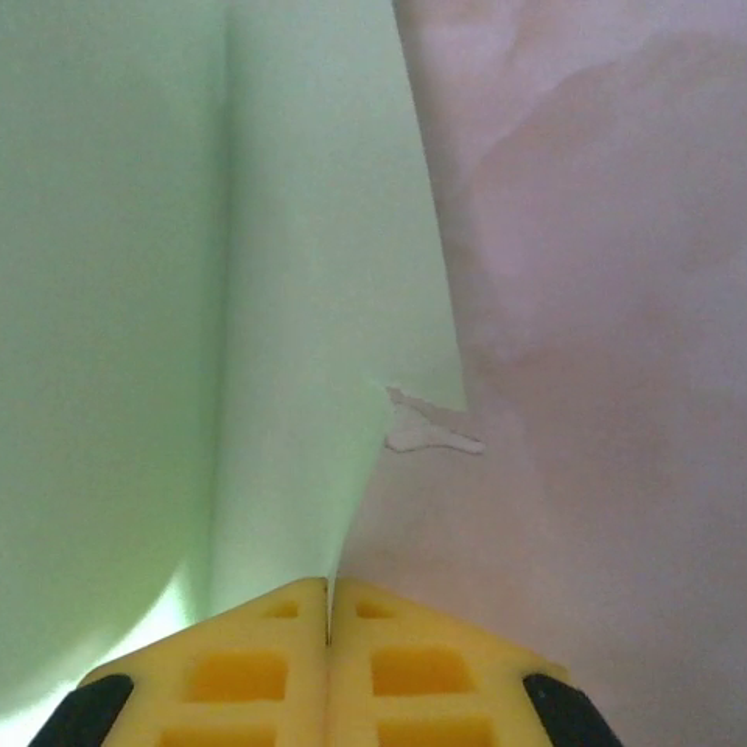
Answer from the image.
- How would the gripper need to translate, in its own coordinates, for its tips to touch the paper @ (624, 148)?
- Roughly 3.4cm right, 6.6cm up and 0.6cm forward.
